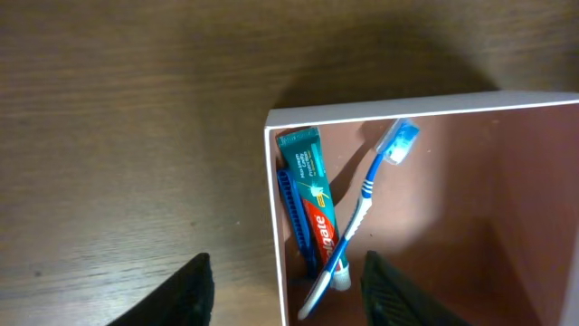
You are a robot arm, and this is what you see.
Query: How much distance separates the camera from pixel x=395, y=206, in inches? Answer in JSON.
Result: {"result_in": 10.3}
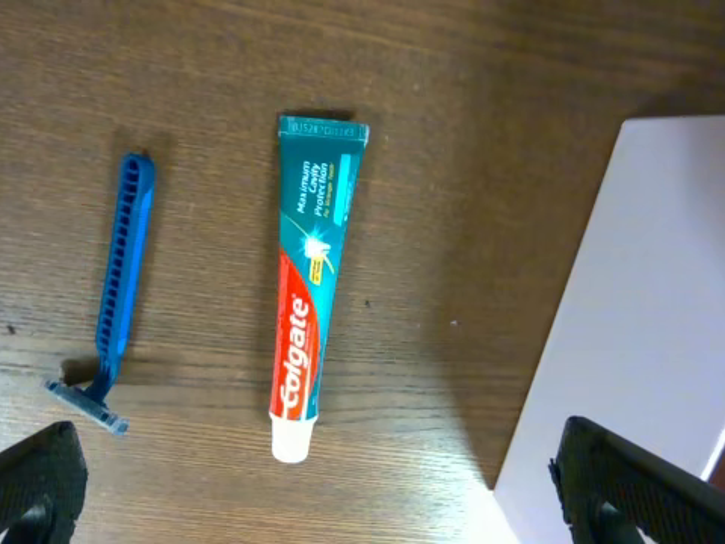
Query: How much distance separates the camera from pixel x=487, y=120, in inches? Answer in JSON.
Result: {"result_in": 8.0}
